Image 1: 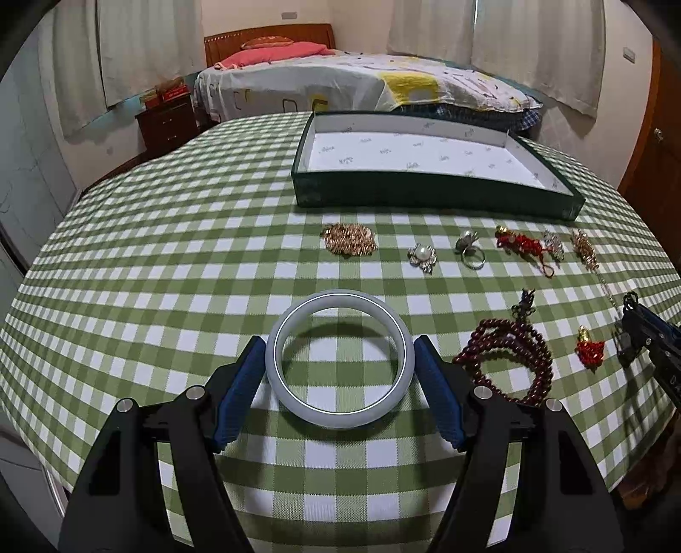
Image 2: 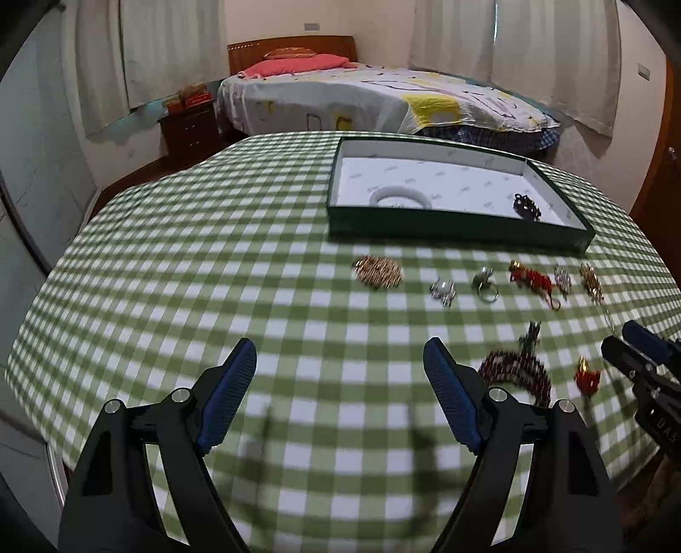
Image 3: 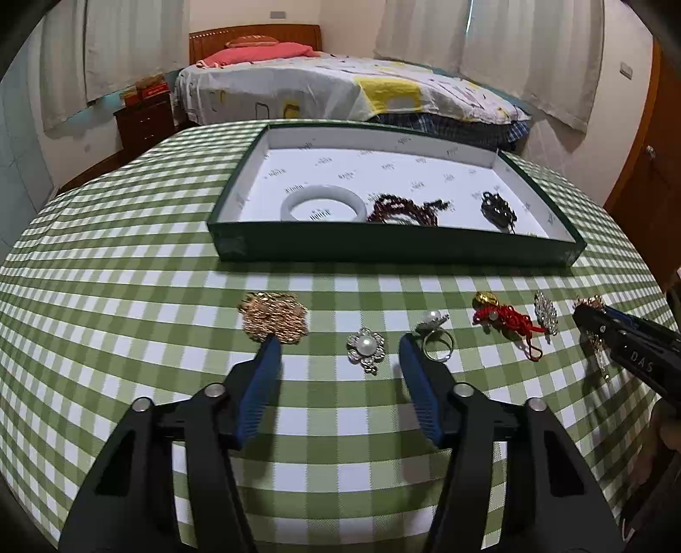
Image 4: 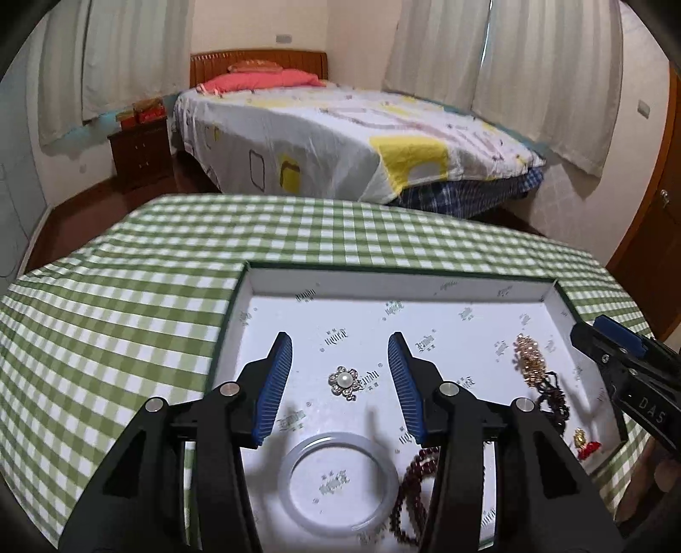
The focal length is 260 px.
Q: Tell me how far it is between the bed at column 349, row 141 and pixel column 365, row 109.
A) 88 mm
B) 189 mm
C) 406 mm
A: C
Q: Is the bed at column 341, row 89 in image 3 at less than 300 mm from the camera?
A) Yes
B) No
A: B
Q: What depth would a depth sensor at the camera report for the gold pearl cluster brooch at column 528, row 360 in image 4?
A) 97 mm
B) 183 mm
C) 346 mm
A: B
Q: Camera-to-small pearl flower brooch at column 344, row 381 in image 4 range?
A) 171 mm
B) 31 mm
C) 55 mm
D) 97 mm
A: A
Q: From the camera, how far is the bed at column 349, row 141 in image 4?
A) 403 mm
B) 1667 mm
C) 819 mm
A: A
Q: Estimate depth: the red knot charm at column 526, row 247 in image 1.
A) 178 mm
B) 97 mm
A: A
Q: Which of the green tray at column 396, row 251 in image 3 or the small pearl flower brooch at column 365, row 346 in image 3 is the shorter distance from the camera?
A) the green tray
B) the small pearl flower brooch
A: B
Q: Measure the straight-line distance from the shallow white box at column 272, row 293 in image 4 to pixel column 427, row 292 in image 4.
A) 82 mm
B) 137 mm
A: B
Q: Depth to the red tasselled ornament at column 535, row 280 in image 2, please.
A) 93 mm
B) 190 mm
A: B
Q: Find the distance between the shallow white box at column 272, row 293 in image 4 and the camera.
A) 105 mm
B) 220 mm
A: B
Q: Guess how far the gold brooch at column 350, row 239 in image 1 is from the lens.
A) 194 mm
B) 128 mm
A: A
